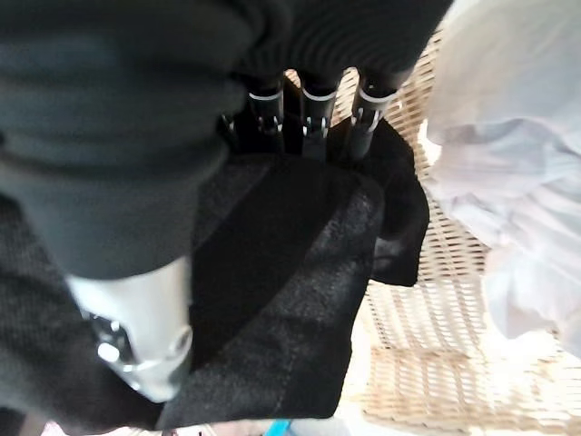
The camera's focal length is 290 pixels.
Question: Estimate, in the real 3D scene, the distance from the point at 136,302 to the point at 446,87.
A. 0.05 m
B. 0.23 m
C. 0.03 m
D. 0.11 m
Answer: B

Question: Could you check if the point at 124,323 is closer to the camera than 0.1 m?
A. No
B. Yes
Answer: B

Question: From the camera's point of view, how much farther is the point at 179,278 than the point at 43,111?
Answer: 0.03 m.

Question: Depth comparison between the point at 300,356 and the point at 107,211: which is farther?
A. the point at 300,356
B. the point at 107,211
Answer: A

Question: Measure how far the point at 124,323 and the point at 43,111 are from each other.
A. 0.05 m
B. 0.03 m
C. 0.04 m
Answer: A

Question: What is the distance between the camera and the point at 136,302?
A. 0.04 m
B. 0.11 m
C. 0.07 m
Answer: C

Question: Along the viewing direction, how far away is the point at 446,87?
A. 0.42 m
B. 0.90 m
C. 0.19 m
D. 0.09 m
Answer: C

